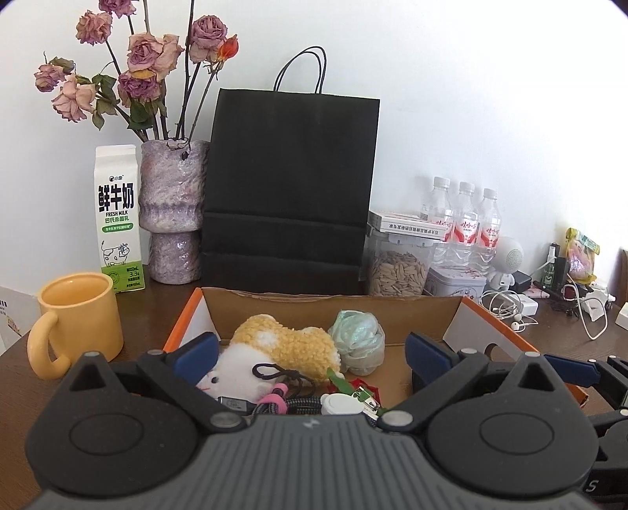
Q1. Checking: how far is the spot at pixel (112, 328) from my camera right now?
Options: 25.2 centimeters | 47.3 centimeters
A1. 25.2 centimeters

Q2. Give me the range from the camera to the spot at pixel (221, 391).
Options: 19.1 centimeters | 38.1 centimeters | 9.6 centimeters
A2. 19.1 centimeters

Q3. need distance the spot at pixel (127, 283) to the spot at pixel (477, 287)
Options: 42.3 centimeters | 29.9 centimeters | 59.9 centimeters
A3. 59.9 centimeters

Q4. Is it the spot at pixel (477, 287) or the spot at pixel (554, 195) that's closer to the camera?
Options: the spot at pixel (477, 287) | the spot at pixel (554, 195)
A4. the spot at pixel (477, 287)

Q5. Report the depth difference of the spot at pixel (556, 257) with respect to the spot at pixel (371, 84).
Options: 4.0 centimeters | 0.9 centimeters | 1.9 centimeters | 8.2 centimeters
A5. 8.2 centimeters

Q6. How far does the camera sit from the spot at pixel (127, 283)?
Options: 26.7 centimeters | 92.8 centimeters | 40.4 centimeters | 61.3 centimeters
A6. 40.4 centimeters

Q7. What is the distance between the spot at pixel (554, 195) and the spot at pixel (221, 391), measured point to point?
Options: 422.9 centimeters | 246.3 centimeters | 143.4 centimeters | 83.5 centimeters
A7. 83.5 centimeters

